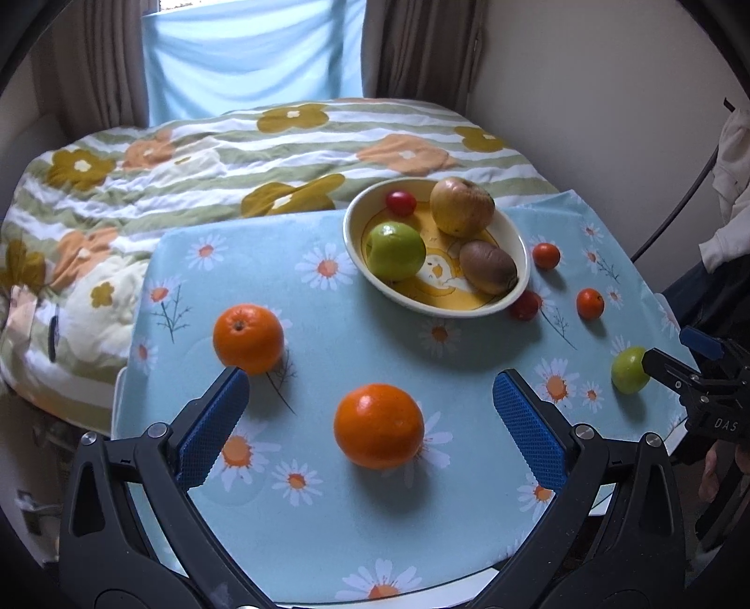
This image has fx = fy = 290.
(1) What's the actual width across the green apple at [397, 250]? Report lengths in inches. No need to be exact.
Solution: Approximately 2 inches.
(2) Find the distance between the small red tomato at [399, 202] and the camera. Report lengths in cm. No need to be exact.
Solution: Approximately 32 centimeters.
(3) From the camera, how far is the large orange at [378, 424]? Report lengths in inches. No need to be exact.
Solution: Approximately 6 inches.
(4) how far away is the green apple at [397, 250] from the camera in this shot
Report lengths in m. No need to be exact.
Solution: Approximately 0.24 meters.
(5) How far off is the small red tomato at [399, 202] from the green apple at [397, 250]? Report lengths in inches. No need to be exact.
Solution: Approximately 4 inches.
